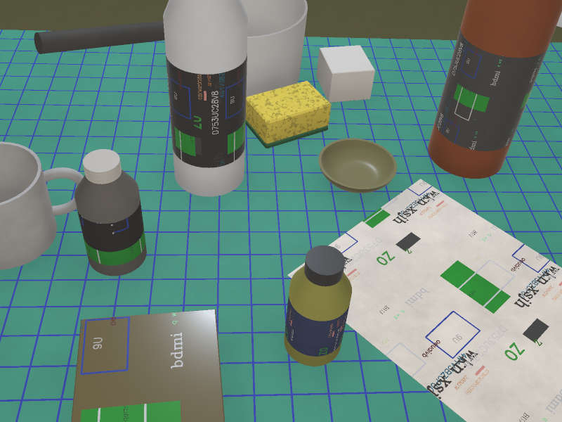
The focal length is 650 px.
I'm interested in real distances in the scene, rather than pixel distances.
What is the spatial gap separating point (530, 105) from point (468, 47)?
0.245 metres

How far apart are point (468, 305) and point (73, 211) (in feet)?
1.306

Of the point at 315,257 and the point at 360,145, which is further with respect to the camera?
the point at 360,145

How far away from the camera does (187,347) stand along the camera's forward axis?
1.663ft

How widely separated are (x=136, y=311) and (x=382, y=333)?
21.8 cm

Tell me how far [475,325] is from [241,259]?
0.737ft

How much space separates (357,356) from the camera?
0.558 metres

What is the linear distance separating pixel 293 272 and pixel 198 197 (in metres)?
0.140

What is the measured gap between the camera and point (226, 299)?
1.948 feet

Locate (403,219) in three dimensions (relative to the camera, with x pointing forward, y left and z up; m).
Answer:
(0.682, -0.128, -0.008)

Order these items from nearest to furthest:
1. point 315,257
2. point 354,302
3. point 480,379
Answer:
point 315,257, point 480,379, point 354,302

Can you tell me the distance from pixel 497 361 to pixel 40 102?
0.590m

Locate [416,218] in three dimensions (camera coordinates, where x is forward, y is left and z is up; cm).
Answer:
(68.4, -14.2, -0.8)

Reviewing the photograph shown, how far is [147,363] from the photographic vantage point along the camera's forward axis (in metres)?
0.495

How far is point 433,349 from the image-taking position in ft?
1.864

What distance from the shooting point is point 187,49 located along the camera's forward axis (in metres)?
0.570

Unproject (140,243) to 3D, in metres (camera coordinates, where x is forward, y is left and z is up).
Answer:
(0.600, 0.129, -0.030)

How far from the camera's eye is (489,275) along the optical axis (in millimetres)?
633

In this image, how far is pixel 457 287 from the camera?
62.0 cm

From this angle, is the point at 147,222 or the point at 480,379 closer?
the point at 480,379

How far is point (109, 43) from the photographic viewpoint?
0.711 meters

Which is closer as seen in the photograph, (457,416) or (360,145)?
(457,416)

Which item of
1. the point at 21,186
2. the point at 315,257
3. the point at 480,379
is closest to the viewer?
the point at 315,257
